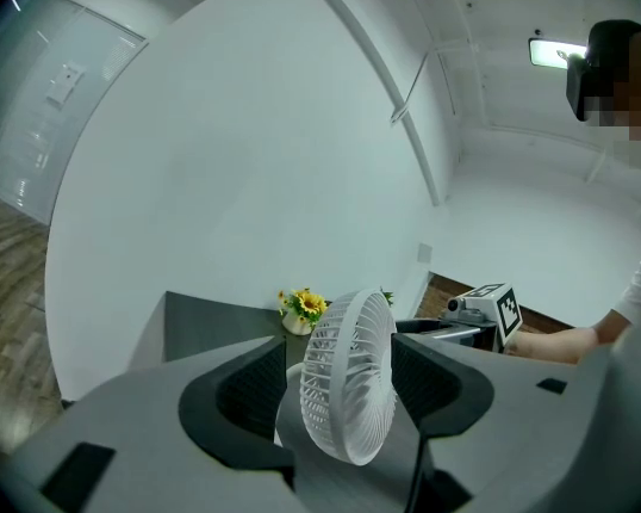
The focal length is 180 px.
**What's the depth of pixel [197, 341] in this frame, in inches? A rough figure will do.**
15

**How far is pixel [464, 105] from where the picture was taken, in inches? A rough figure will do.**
46

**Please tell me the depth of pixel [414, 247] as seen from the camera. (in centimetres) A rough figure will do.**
163

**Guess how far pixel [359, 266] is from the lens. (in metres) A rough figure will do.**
1.11

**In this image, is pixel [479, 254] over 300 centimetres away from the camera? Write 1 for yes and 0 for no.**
0

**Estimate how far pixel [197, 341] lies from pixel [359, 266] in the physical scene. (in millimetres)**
927

